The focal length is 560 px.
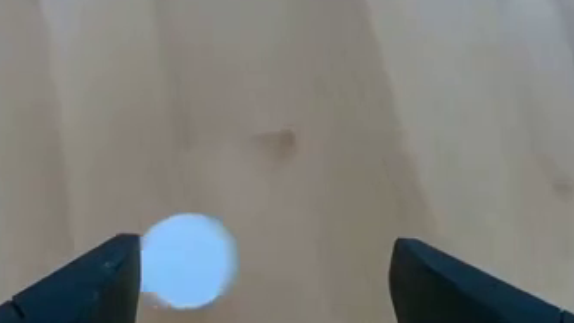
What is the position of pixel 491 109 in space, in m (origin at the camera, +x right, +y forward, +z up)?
(0.090, 0.263, 0.023)

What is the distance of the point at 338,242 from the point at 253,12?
0.353ft

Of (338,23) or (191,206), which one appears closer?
(191,206)

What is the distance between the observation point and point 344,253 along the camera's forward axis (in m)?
0.229

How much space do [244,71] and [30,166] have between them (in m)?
0.098

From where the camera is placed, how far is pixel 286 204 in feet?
0.754

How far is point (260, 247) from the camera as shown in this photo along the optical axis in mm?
222

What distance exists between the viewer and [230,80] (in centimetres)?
24.0

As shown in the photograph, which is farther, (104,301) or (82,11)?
(82,11)

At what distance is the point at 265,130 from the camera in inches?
9.32

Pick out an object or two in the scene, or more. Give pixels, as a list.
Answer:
- pink pale-capped bottle (185, 261)

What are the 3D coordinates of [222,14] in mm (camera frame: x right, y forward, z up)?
(-29, 248, 65)

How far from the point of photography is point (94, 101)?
0.224 metres

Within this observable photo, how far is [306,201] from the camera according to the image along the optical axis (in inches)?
9.13

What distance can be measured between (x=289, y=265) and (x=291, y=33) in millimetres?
102

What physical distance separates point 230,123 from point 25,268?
0.327 feet

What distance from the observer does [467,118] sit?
0.259 metres

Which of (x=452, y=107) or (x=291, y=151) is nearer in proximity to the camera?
(x=291, y=151)
